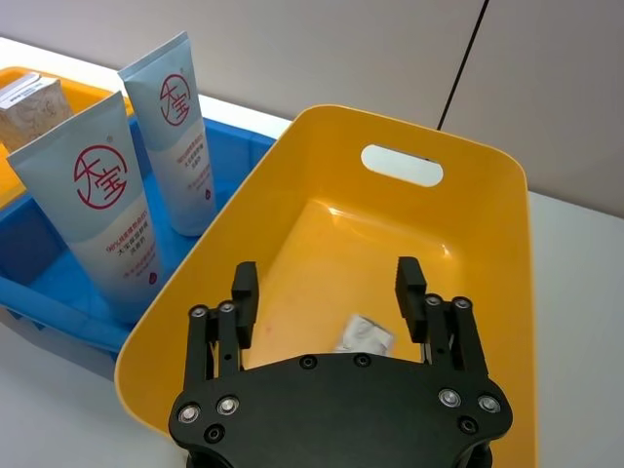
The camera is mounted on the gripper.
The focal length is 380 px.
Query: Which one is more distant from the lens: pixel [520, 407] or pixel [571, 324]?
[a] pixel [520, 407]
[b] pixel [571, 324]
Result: b
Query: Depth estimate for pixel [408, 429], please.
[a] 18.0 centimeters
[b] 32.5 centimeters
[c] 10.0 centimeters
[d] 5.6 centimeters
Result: c
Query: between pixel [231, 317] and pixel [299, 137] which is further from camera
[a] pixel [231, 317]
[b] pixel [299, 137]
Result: b
